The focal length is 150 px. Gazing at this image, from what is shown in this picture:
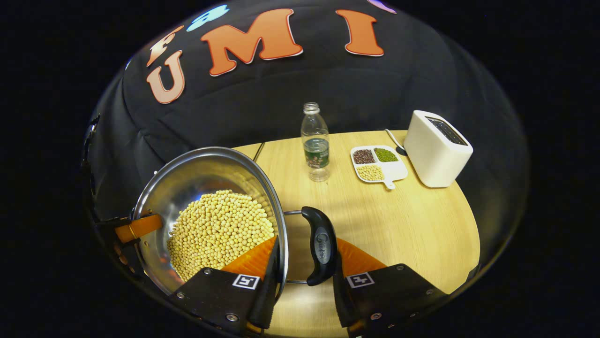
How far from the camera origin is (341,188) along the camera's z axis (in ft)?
1.346

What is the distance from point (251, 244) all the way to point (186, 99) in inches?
30.63

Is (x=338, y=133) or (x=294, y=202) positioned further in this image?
(x=338, y=133)

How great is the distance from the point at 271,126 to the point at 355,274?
27.64 inches

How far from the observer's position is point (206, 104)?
0.538m

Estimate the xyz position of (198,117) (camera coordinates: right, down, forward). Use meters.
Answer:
(-0.521, -0.318, 0.584)

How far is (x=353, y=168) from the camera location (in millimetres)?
459

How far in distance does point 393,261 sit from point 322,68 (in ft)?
2.371

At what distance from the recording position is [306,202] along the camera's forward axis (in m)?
0.405

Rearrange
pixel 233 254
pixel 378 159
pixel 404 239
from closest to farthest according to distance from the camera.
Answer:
pixel 233 254
pixel 404 239
pixel 378 159

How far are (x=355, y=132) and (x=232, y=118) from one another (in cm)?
57.2

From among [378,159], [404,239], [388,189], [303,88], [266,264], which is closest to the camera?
[266,264]

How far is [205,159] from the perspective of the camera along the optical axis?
7.75 inches

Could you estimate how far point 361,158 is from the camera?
46.7 centimetres

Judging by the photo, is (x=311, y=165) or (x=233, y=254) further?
(x=311, y=165)

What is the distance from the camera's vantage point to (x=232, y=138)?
0.717 metres

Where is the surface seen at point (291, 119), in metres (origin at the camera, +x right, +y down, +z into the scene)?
(-0.044, -0.269, 0.644)

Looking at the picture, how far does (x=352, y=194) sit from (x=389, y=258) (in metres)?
0.221

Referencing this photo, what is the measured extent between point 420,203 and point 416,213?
41 mm

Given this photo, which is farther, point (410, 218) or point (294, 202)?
point (294, 202)

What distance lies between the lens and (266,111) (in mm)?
610

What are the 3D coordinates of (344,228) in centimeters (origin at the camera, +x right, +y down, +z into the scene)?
(10.3, 15.0, 32.1)

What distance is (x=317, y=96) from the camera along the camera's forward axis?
0.552m
